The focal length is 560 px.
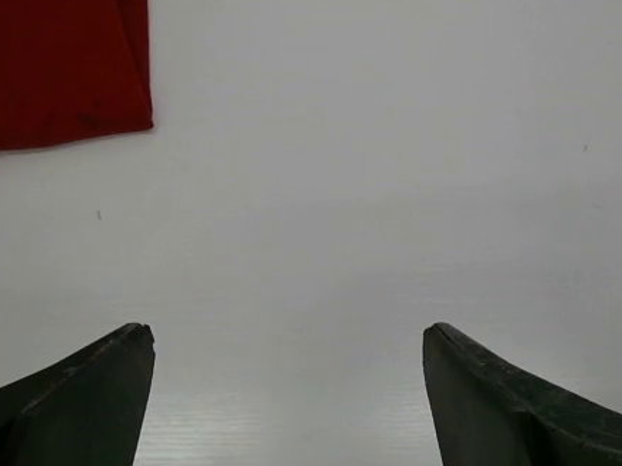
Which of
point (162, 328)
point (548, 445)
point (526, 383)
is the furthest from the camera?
point (162, 328)

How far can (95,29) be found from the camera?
39.8 centimetres

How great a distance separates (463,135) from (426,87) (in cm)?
4.9

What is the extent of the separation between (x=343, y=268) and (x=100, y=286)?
0.158m

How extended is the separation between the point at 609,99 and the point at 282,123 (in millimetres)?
266

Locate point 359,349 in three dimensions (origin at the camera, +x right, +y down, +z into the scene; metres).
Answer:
(0.031, 0.075, 0.354)

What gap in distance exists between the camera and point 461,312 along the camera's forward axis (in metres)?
0.370

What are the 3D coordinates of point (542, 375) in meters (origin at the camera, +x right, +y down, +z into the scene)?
(0.151, 0.093, 0.357)

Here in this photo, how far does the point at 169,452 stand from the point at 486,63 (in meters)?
0.374

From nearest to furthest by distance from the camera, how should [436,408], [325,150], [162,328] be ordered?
[436,408] → [162,328] → [325,150]

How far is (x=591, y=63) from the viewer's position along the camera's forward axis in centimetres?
47.0

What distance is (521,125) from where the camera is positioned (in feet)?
1.436

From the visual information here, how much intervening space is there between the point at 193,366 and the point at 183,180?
130 millimetres

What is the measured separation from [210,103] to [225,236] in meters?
0.107

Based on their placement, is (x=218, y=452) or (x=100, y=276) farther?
(x=100, y=276)

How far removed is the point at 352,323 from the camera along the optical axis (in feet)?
1.183

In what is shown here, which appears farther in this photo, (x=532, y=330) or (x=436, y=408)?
(x=532, y=330)

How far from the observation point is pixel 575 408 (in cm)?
8.6

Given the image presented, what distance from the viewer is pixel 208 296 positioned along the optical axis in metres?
0.359

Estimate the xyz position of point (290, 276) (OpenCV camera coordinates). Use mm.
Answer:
(-13, 29, 370)

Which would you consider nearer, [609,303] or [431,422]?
[431,422]

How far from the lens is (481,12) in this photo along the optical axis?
0.481 metres

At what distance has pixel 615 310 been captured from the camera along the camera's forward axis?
0.381 m
